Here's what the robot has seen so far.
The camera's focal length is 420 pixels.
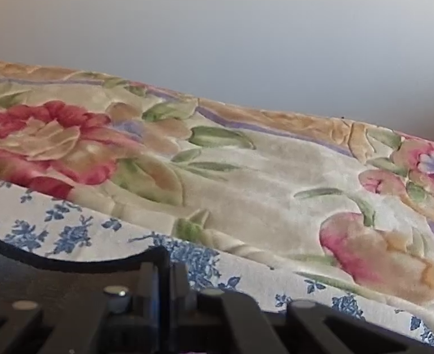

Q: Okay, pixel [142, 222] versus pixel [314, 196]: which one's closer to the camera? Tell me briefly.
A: I'd say pixel [142, 222].
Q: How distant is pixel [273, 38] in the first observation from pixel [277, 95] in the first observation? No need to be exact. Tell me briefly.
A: Around 0.2 m.
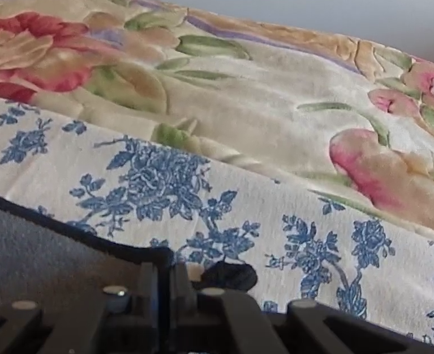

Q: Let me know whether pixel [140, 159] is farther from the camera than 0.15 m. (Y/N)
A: Y.
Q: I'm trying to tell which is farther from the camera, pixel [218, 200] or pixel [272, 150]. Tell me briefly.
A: The farther one is pixel [272, 150].
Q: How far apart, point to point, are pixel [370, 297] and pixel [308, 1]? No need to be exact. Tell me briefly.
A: The distance is about 1.3 m.
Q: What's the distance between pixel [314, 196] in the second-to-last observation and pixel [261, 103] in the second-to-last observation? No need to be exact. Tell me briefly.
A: Approximately 1.0 m.
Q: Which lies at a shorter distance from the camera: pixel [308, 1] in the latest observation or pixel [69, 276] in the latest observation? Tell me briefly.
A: Pixel [69, 276] in the latest observation is the nearer one.
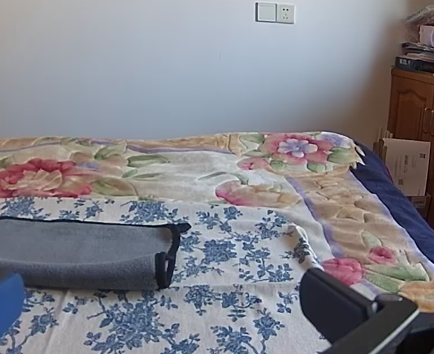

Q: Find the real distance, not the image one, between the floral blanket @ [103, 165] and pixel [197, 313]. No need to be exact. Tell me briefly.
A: The distance is about 0.6 m.
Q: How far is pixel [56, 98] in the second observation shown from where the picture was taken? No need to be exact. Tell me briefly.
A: 0.3 m from the camera.
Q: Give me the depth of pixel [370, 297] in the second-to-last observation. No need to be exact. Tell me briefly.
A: It's about 0.2 m away.
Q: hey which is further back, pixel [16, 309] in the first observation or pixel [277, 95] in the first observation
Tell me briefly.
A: The farther one is pixel [277, 95] in the first observation.
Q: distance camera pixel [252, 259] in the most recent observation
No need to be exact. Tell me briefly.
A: Pixel [252, 259] in the most recent observation sits about 0.5 m away.
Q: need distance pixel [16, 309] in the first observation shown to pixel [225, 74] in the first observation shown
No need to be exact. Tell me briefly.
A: Best guess: 1.5 m.
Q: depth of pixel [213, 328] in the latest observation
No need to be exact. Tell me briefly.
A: 0.4 m from the camera.
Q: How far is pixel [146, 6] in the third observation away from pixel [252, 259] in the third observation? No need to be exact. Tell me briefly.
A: Roughly 1.5 m in a straight line.
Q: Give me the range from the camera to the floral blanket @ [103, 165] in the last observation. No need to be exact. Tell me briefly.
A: Roughly 1.0 m from the viewpoint.
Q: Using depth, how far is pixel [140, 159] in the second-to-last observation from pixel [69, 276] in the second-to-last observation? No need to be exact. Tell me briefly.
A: Around 0.1 m.
